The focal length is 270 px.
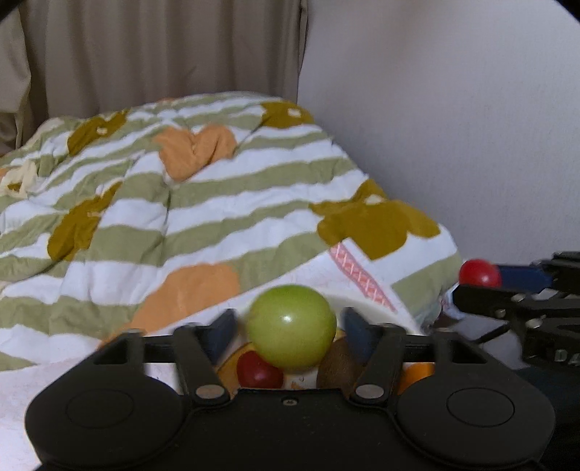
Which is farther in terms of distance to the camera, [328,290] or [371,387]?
[328,290]

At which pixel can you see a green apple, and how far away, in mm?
[291,326], 142 mm

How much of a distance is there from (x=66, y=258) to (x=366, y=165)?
89.6cm

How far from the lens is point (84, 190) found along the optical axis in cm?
50.0

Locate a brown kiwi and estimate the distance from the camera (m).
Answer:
(337, 366), 0.159 m

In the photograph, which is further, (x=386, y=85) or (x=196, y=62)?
(x=196, y=62)

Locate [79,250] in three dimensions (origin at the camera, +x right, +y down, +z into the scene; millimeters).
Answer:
(-382, -4, 382)

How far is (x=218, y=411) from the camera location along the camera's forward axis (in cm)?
5.5

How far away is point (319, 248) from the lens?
16.70 inches

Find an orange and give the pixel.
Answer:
(417, 374)

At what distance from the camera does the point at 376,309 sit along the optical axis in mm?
196

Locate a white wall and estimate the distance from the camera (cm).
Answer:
(453, 108), 50.2 cm

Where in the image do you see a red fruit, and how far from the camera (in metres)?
[478,274], 0.137 metres

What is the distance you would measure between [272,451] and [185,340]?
0.195 ft

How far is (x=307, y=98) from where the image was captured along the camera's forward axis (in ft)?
3.29

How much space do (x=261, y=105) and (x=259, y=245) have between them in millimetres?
616

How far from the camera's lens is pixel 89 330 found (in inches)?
12.43

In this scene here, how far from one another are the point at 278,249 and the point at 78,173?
583 mm

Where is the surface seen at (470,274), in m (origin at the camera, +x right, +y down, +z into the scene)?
(0.112, 0.013, 0.142)

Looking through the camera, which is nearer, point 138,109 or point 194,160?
point 194,160

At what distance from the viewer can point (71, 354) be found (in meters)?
0.27

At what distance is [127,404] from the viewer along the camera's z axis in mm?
49
